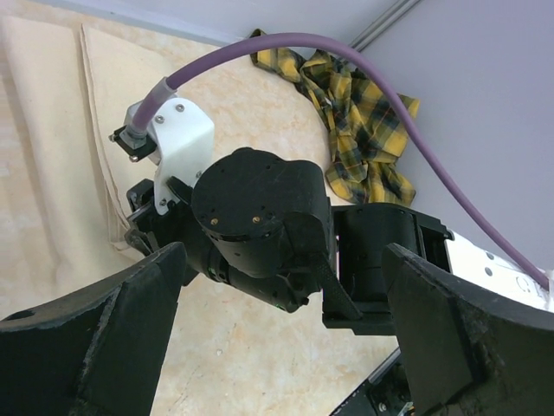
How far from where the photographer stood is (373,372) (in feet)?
2.041

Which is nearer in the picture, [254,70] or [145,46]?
[145,46]

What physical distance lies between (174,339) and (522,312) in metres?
0.412

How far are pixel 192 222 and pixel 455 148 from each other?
29.84 inches

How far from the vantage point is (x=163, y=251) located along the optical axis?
0.132 metres

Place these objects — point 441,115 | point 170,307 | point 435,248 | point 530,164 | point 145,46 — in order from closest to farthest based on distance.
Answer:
point 170,307 < point 435,248 < point 145,46 < point 530,164 < point 441,115

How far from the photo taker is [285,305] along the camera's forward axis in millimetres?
229

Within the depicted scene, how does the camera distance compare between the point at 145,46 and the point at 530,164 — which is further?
the point at 530,164

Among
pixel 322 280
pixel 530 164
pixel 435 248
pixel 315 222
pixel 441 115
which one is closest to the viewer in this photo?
pixel 315 222

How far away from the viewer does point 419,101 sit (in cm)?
78.0

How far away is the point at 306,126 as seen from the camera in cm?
78.9

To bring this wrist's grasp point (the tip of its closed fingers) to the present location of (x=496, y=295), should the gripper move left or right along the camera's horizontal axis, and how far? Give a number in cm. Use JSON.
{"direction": "right", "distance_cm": 5.5}

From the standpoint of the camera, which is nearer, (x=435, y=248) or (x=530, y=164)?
(x=435, y=248)

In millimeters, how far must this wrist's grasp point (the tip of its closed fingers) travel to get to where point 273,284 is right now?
77

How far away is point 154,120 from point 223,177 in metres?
0.077

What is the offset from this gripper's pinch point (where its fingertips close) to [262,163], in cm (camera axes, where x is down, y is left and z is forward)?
(-4.3, 1.1, 3.1)

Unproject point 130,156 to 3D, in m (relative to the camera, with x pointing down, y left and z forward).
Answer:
(-0.034, 0.100, 0.223)

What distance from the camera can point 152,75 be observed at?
0.474 meters

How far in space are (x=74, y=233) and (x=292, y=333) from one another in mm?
344

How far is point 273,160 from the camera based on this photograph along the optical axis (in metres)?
0.179

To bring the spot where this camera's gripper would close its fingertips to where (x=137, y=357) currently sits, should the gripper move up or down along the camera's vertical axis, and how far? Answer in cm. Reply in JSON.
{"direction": "down", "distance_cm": 2.6}

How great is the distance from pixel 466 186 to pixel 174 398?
0.755 metres

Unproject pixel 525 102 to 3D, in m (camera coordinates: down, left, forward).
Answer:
(-0.222, -0.512, 0.703)

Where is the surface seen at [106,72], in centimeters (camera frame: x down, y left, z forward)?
(-16.9, 21.7, 41.6)

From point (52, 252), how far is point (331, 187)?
540 mm

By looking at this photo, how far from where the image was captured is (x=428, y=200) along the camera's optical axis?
0.874m

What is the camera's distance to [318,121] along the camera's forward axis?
0.830m
